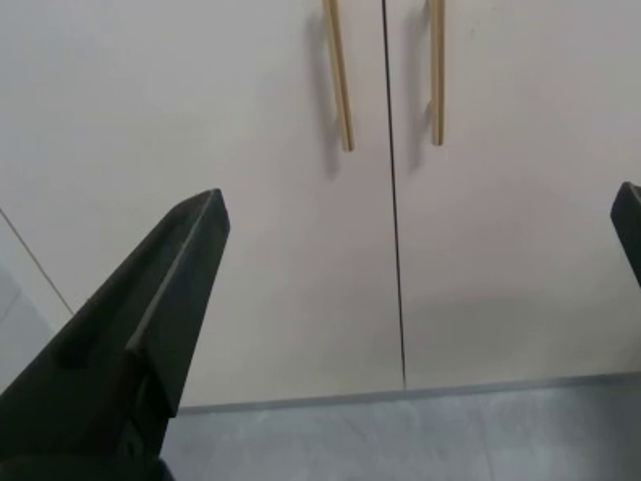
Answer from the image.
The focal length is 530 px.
* **Distance (the cabinet doors near (386, 172), pixel (556, 177)) (cm):** 17.4
* **point-to-point distance pixel (481, 451)–pixel (311, 459) (cm):** 26.2
* **pixel (551, 230) distance from viewpoint (cm):** 55.1
* **nearer to lens (pixel (311, 459) / pixel (507, 214)):** pixel (507, 214)
* **the cabinet doors near (386, 172) camera range (cm):** 50.4
